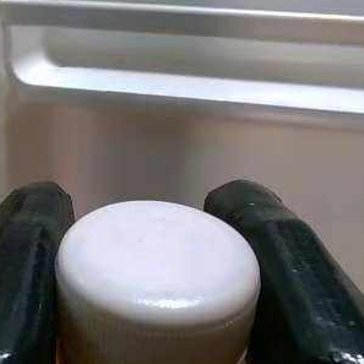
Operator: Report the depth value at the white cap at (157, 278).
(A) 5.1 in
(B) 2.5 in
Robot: B
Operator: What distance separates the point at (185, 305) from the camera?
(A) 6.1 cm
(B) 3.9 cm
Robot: A
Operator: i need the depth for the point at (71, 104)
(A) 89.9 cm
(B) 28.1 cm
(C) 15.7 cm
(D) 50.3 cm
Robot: B
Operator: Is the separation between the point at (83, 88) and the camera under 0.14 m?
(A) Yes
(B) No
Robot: B
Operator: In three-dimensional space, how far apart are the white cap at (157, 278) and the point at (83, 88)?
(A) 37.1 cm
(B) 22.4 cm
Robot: B
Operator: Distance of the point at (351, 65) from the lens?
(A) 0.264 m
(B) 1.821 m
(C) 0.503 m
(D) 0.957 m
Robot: A
